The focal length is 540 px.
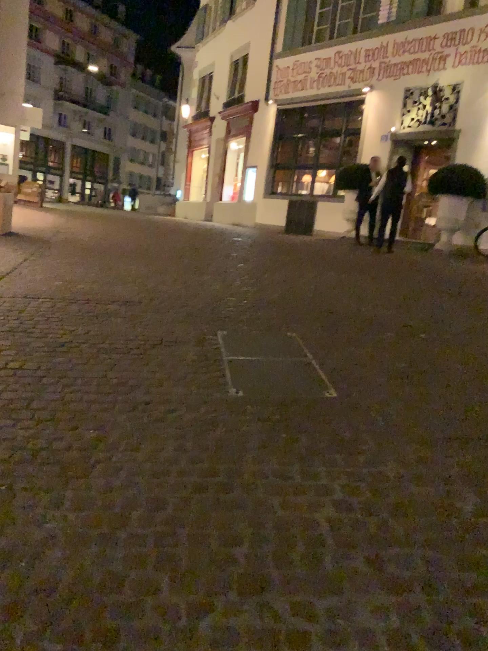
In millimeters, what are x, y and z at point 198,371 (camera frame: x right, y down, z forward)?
(-283, 334, 3414)

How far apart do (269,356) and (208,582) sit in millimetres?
2158

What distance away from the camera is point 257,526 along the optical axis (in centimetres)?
200

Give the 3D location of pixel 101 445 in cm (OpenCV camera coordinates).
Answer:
(-65, 58, 249)

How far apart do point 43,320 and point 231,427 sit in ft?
7.19

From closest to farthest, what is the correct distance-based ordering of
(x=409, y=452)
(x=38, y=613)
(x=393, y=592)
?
(x=38, y=613), (x=393, y=592), (x=409, y=452)

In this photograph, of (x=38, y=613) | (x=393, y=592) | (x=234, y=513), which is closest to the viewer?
(x=38, y=613)

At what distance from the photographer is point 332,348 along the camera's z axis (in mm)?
4027

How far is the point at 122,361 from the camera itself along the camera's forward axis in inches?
138

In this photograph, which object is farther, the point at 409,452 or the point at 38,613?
the point at 409,452

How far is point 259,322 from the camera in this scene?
4.55 m

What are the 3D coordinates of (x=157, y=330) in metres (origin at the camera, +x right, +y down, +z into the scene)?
(-0.66, 0.09, 4.16)

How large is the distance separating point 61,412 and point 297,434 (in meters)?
1.21

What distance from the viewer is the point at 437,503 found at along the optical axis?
7.23ft

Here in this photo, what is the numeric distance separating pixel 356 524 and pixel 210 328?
2.48 m

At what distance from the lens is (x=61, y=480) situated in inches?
86.5

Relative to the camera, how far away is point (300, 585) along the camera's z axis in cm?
172

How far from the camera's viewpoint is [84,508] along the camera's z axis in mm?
2035

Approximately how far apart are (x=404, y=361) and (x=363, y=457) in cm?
148

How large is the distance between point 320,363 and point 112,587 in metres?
2.29

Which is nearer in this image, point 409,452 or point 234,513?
point 234,513

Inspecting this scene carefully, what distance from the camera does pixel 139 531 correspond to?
1936 mm
